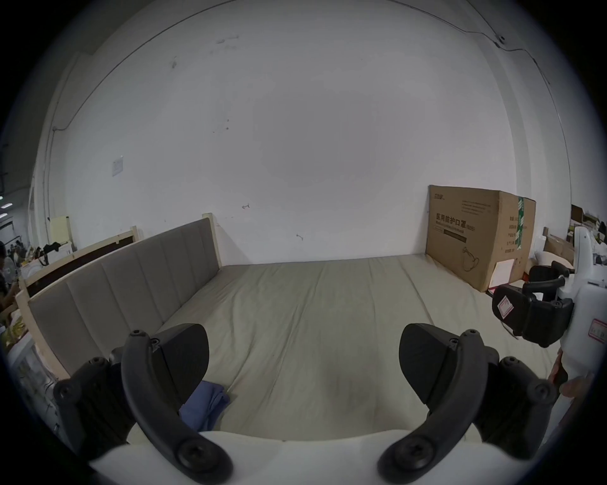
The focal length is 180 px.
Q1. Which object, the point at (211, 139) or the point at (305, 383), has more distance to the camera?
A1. the point at (211, 139)

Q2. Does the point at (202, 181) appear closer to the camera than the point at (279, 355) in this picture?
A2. no

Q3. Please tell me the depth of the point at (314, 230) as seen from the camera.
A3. 44.7 inches

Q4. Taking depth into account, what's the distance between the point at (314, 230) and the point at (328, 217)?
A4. 4.8 inches

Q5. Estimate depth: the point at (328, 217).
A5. 43.7 inches

